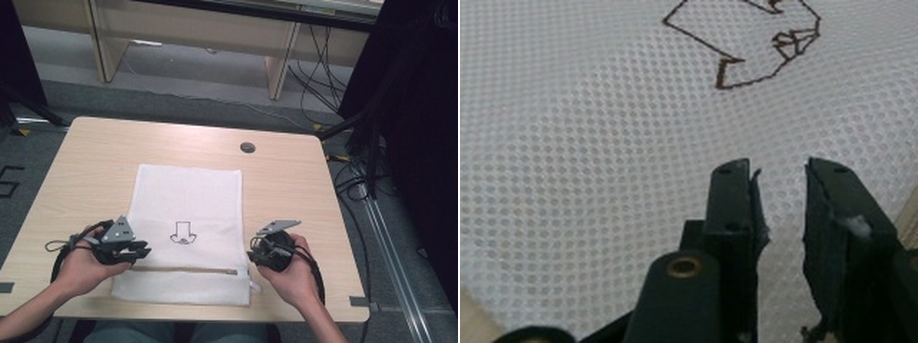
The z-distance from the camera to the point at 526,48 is 20.8 centimetres.
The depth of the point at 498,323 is 14.5 centimetres.
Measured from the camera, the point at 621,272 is 14.6 centimetres away.
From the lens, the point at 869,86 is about 16.3 centimetres away.
